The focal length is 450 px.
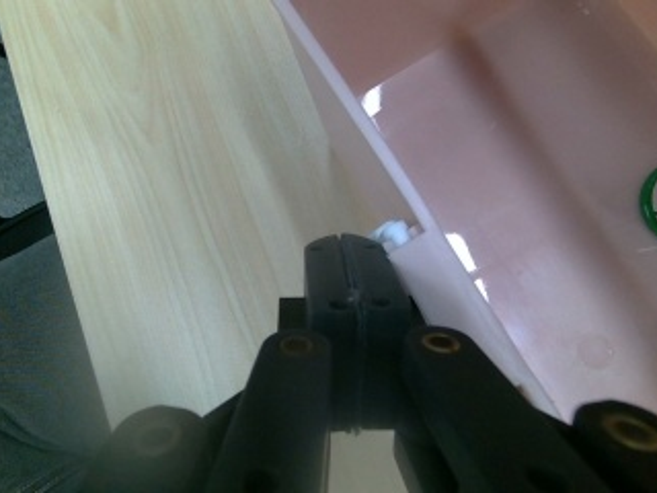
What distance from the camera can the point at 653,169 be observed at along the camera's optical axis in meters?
0.202

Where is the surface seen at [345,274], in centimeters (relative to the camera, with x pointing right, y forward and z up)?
(0.3, 9.3, -0.6)

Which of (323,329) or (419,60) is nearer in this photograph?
(323,329)

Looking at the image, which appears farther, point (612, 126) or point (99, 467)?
point (612, 126)

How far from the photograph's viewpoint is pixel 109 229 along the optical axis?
23.6 cm

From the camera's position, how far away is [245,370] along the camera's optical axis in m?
0.216

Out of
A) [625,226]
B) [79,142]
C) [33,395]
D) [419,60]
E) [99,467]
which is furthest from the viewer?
[33,395]

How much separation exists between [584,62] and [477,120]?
55mm

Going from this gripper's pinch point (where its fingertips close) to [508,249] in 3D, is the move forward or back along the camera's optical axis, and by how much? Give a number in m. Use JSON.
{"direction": "forward", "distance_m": 0.093}

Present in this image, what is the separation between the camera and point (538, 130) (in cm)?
21.1

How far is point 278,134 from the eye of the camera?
22.9cm

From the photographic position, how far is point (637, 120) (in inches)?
8.11

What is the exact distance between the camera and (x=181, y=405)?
0.715 feet

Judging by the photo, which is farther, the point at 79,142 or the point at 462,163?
the point at 79,142

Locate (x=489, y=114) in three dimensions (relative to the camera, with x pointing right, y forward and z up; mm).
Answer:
(76, 215, 63)

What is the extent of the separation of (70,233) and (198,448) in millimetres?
225

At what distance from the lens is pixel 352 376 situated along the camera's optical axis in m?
0.083

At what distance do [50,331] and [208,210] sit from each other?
0.174 metres

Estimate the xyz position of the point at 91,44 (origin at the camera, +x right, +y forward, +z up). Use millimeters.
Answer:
(-140, 252, 119)

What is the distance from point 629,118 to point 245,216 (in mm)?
183

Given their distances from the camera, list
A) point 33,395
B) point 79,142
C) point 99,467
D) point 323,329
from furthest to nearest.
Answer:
point 33,395, point 79,142, point 323,329, point 99,467

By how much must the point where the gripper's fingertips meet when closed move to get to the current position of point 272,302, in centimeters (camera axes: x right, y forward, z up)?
(-3.0, 10.6, -2.1)

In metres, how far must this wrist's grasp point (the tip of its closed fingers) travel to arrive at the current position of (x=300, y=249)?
0.108

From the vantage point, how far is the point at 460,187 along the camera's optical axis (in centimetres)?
21.2

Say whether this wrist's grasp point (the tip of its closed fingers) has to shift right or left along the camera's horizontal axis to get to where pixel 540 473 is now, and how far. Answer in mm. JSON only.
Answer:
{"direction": "right", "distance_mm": 21}

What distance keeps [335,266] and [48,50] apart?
0.263m

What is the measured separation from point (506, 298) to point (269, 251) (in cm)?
11.1
